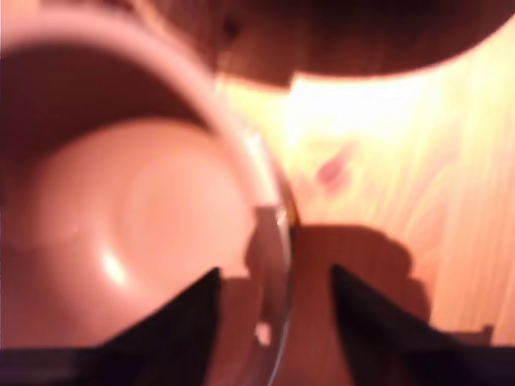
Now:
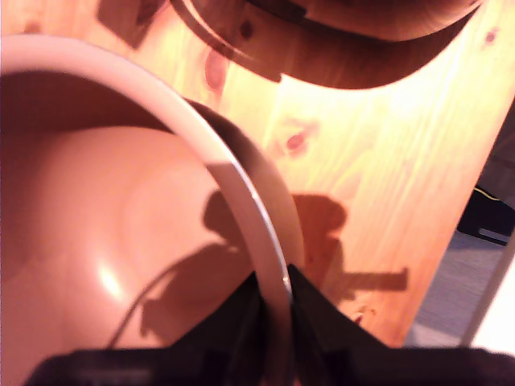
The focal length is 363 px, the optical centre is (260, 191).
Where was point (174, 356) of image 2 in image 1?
on the gripper
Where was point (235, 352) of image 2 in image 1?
on the gripper
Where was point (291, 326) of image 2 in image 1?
on the gripper
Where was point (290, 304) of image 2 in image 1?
on the gripper
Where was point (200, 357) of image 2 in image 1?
on the gripper
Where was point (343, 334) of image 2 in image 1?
on the gripper
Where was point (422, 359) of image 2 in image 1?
on the gripper
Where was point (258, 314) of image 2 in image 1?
on the gripper
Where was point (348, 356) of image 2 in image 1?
on the gripper
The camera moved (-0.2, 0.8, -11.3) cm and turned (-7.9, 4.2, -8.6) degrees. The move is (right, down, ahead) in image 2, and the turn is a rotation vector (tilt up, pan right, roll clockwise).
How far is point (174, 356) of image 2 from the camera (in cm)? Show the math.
In image 1: it moves with the camera, so can't triangulate
Depth by eye ≈ 5.8 cm
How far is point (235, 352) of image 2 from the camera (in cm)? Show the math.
In image 1: it moves with the camera, so can't triangulate
Depth by eye ≈ 7.9 cm
